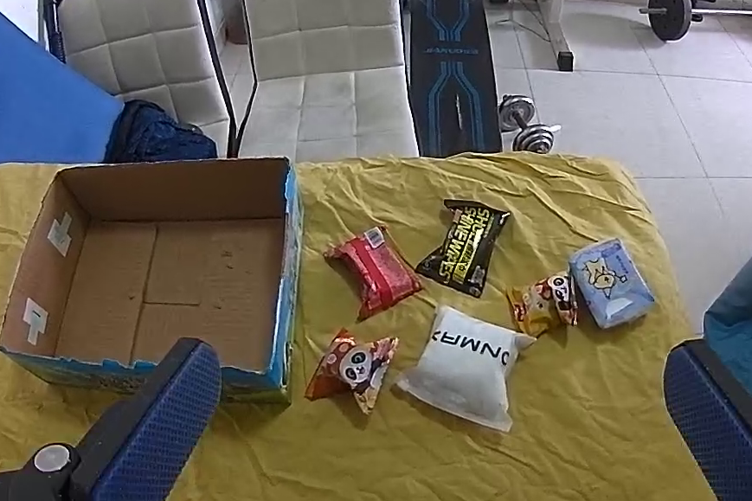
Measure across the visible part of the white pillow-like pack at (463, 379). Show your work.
Real span ≈ 10.1 cm
Edge pixels: (450, 414), (485, 321)
Apparent span = √((485 − 450)² + (414 − 321)²) = 99 px
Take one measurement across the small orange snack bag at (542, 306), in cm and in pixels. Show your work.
Real span ≈ 7.1 cm
Edge pixels: (513, 315), (575, 297)
Apparent span = √((575 − 513)² + (315 − 297)²) = 65 px
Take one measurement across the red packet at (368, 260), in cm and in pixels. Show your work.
Real span ≈ 9.3 cm
Edge pixels: (355, 236), (393, 305)
Apparent span = √((393 − 355)² + (305 − 236)²) = 79 px
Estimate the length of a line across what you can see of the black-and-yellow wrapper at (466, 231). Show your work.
Real span ≈ 11.2 cm
Edge pixels: (446, 286), (477, 202)
Apparent span = √((477 − 446)² + (286 − 202)²) = 90 px
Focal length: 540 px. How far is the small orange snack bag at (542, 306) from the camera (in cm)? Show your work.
Depth = focal length × real span / apparent span = 540 × 7.1 / 65 = 59.0 cm
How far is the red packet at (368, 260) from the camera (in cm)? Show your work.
Depth = focal length × real span / apparent span = 540 × 9.3 / 79 = 63.6 cm
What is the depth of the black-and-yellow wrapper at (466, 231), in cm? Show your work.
Depth = focal length × real span / apparent span = 540 × 11.2 / 90 = 67.2 cm
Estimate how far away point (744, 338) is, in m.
0.818
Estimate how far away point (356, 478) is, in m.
0.470
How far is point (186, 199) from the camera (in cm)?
62.0
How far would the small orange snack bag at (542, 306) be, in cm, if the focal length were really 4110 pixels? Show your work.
Depth = focal length × real span / apparent span = 4110 × 7.1 / 65 = 448.9 cm
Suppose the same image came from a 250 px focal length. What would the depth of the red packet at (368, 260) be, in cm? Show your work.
Depth = focal length × real span / apparent span = 250 × 9.3 / 79 = 29.4 cm
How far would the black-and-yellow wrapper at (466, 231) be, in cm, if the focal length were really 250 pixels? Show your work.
Depth = focal length × real span / apparent span = 250 × 11.2 / 90 = 31.1 cm
